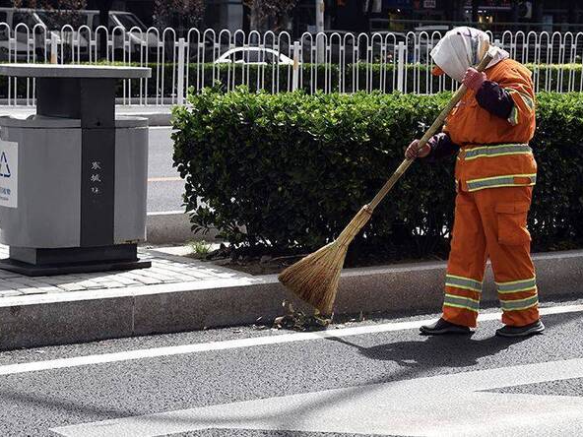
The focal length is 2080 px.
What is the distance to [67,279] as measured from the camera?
37.0 ft

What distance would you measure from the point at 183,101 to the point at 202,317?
25.1m

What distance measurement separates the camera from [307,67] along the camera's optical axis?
37672 mm

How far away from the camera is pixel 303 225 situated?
39.7 feet

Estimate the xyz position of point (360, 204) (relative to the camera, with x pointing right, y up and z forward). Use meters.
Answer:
(0.40, 0.08, 12.06)

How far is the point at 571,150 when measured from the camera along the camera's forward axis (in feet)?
43.2

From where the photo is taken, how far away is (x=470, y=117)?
34.5ft

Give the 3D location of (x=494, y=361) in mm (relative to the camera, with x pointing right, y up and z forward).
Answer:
(972, -685, 9936)

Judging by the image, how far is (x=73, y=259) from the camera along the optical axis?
11.6m

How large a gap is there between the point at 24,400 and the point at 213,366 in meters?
1.23

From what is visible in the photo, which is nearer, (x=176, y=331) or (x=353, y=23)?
(x=176, y=331)

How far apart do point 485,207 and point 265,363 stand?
1563 millimetres

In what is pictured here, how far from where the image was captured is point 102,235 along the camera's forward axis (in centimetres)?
1175

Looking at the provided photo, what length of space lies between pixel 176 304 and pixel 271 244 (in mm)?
1967

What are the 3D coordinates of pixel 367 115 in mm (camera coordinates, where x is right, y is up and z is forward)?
(451, 608, 12284)

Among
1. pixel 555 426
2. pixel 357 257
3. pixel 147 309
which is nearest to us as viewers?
pixel 555 426

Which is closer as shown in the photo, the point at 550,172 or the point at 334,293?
the point at 334,293

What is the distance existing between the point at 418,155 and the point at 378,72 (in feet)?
89.5

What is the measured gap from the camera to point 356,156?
12.0 meters

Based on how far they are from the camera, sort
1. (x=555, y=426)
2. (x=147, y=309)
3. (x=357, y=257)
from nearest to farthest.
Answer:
(x=555, y=426) → (x=147, y=309) → (x=357, y=257)

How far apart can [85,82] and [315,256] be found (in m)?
1.85

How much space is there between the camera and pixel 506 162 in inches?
412

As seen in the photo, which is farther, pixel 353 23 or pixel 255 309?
pixel 353 23
